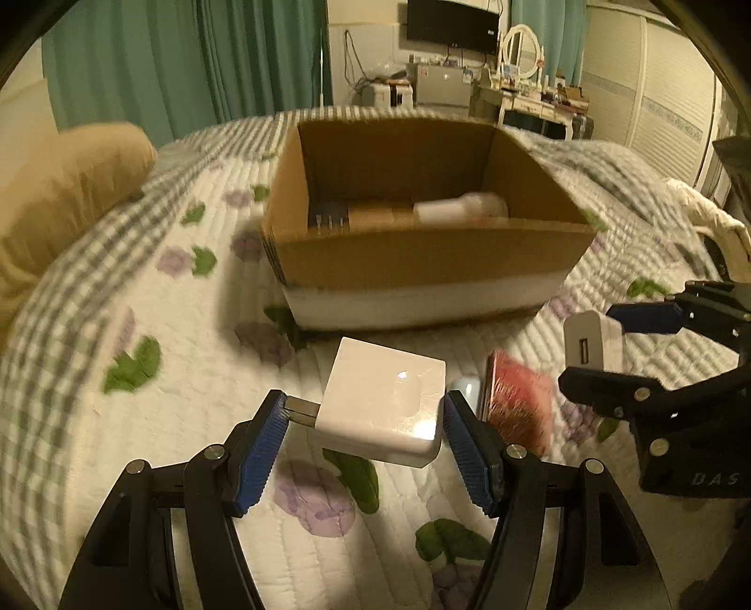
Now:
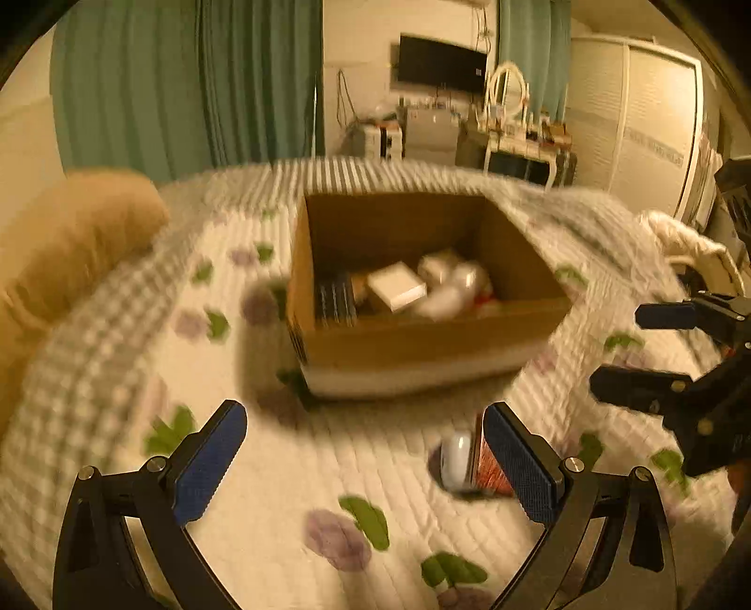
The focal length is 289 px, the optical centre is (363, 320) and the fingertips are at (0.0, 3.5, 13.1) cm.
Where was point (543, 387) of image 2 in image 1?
[562, 333]
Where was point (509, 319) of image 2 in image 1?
[524, 236]
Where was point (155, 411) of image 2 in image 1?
[120, 343]
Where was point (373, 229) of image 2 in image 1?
[372, 158]
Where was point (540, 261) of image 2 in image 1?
[557, 186]
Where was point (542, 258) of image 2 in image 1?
[559, 185]
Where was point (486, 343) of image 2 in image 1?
[499, 269]
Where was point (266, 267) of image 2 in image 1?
[261, 205]
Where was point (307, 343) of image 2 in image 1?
[282, 253]
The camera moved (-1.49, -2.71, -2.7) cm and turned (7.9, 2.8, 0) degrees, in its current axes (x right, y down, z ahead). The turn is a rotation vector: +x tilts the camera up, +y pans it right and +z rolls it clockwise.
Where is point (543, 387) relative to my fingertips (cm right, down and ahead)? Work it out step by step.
Same point in image 1: (562, 333)
Lens distortion: too large to triangulate
Depth ≈ 25.4 cm
Right of the camera ≈ 18.8 cm
Down from the camera ≈ 6.9 cm
From the fingertips = (right, down, depth) - fingertips = (18.8, 6.9, 25.4) - (0.0, 3.5, 13.1) = (18.8, 3.4, 12.3) cm
Between the fingers? no
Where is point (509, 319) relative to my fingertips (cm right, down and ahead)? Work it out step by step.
Same point in image 1: (524, 236)
Lens distortion: too large to triangulate
Depth ≈ 18.1 cm
Right of the camera ≈ 10.0 cm
Down from the camera ≈ -0.1 cm
From the fingertips = (right, down, depth) - fingertips = (10.0, -0.1, 18.1) - (0.0, 3.5, 13.1) = (10.0, -3.6, 5.0) cm
Between the fingers? no
